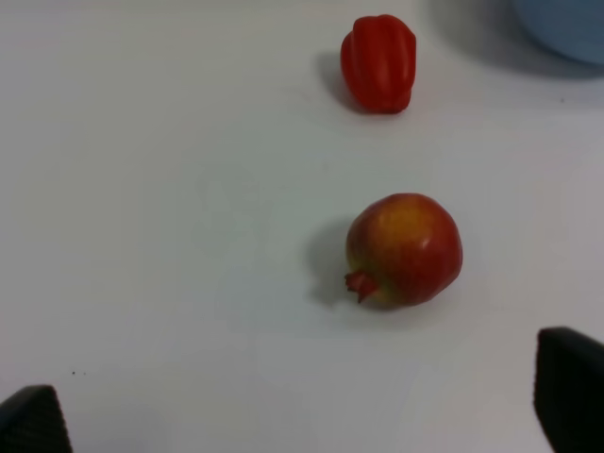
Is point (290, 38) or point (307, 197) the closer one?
point (307, 197)

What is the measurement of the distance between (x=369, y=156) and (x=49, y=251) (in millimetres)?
272

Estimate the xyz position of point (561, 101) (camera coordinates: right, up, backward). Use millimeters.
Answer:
(242, 114, -540)

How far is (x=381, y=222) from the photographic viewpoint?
0.379 meters

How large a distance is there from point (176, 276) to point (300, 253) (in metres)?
0.096

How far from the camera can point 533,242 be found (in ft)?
1.461

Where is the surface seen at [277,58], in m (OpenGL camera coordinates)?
(-0.024, 0.168, -0.587)

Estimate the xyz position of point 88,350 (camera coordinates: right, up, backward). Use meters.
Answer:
(-0.146, -0.087, -0.397)

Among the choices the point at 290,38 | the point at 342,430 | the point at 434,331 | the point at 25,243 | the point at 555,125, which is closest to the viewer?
the point at 342,430

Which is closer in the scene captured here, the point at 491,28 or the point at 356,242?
the point at 356,242

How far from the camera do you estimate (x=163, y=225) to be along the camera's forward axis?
46.1cm

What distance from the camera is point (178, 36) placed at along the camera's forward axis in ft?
1.998

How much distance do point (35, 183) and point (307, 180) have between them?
0.229m

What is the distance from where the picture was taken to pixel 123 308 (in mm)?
416

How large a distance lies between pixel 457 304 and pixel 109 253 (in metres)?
0.265

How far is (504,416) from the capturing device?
1.200ft

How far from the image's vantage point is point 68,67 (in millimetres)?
582

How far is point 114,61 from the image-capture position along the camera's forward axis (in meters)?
0.586

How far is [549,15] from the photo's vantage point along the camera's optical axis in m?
0.506

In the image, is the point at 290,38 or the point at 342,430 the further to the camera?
the point at 290,38

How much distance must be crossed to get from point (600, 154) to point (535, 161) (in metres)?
0.057

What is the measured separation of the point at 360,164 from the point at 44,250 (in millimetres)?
264

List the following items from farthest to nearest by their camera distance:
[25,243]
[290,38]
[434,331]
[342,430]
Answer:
[290,38] → [25,243] → [434,331] → [342,430]
